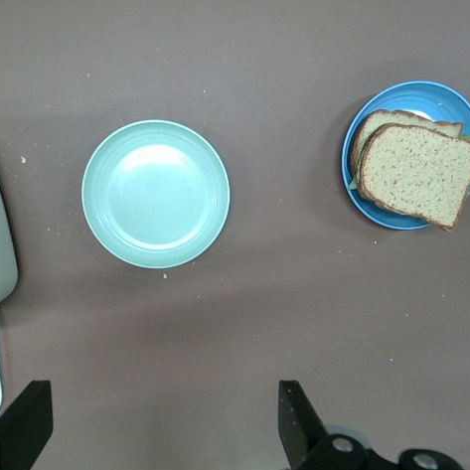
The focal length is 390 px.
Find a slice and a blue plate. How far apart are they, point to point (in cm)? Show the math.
Slice: at (418, 171), depth ≈ 48.9 cm
Blue plate: at (155, 186), depth ≈ 53.3 cm
Gap in the image plane ≈ 34.1 cm
Depth gap = 53.3 - 48.9 = 4.4 cm
Total distance = √(gap in the image plane² + depth gap²) = √(34.1² + 4.4²) = 34.4 cm
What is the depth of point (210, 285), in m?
0.57
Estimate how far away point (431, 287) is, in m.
0.58
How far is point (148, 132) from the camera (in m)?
0.51
